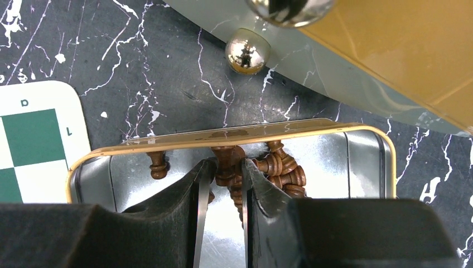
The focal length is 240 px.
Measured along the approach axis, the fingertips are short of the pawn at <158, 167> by 1.0 cm.
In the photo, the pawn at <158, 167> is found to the left of the gripper.
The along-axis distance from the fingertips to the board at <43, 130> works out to 3.3 cm.
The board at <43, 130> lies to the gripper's left.
